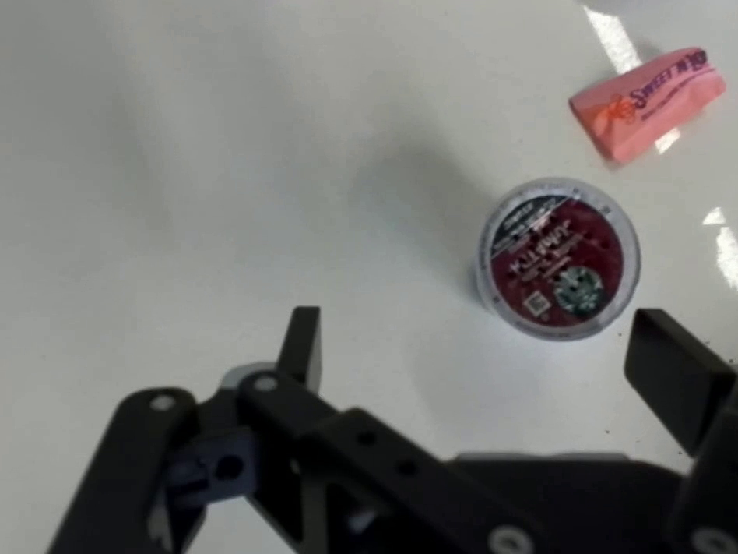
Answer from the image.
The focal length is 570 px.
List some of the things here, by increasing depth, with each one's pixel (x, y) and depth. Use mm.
red coffee pod: [558, 259], 178 mm
pink sweetener packet: [624, 115], 221 mm

